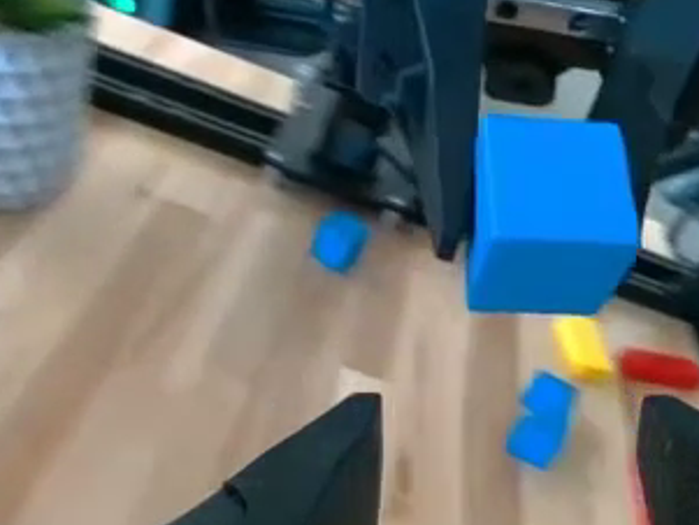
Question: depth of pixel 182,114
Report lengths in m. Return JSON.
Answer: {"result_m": 0.679}

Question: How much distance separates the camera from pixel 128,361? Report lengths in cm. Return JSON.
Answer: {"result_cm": 47.3}

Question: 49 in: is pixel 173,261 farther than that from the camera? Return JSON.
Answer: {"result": false}

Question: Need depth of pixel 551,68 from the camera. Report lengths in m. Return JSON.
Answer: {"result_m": 0.214}

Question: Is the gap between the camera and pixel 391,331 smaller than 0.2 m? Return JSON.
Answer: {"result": false}

